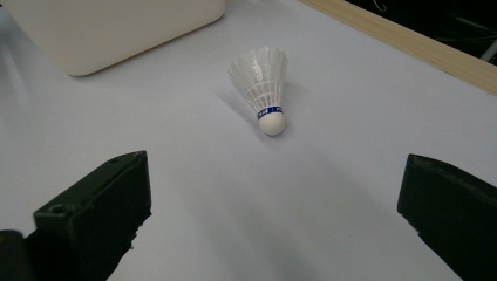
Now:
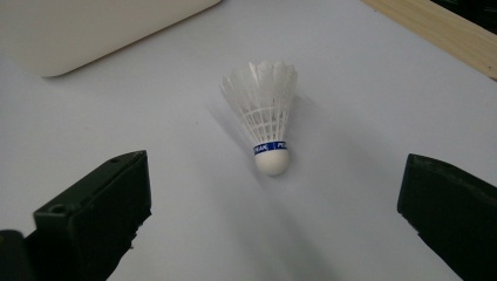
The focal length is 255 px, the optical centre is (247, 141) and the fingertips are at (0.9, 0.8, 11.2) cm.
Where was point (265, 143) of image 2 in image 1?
[266, 108]
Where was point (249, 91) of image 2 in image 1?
[252, 69]
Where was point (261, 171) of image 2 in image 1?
[264, 132]
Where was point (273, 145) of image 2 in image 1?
[272, 109]
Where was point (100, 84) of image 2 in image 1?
[123, 81]
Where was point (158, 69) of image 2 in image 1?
[173, 67]
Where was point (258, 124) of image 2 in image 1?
[260, 95]
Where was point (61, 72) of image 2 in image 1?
[89, 71]
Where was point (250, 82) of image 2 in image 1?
[253, 62]
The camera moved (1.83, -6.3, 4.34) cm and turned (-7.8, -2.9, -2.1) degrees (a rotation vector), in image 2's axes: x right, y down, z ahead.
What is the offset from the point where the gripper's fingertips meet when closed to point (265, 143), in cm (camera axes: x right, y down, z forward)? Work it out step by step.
Match in image 1: (266, 108)
Lens distortion: small
Without the rotation = (266, 108) rotated by (7.8, 2.9, 2.1) degrees = (282, 73)
Disparity in y = 73 − 143 = -70 px
Pixels from centre = 73 − 141 = -68 px
Depth = (focal length × move down − pixels from centre × move ahead) ÷ disparity = (255 × (-6.3) − (-68) × 4.34) ÷ (-70) = (-1606.5 − (-295.12)) ÷ (-70) = -1311.38 ÷ (-70) = 18.7 cm
Right of the camera = (x − centre x) × depth ÷ focal length = (265 − 247) × 18.7 ÷ 255 = 1.3 cm
Down from the camera = (y − centre y) × depth ÷ focal length = (143 − 141) × 18.7 ÷ 255 = 0.1 cm
From the fingertips = (right, down, depth) − fingertips = (1.3, 0.1, 18.7) − (0.9, 0.8, 11.2) = (0.4, -0.7, 7.5) cm
Would the fingertips close on that exact spot? no
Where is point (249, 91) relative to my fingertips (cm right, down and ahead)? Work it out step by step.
Match in image 1: (252, 69)
Lens distortion: small
Without the rotation = (252, 69) rotated by (7.8, 2.9, 2.1) degrees = (269, 30)
Disparity in y = 30 − 91 = -61 px
Pixels from centre = 30 − 141 = -111 px
Depth = (focal length × move down − pixels from centre × move ahead) ÷ disparity = (255 × (-6.3) − (-111) × 4.34) ÷ (-61) = (-1606.5 − (-481.74)) ÷ (-61) = -1124.76 ÷ (-61) = 18.4 cm
Right of the camera = (x − centre x) × depth ÷ focal length = (249 − 247) × 18.4 ÷ 255 = 0.1 cm
Down from the camera = (y − centre y) × depth ÷ focal length = (91 − 141) × 18.4 ÷ 255 = -3.6 cm
From the fingertips = (right, down, depth) − fingertips = (0.1, -3.6, 18.4) − (0.9, 0.8, 11.2) = (-0.8, -4.4, 7.2) cm
Would the fingertips close on that exact spot? no
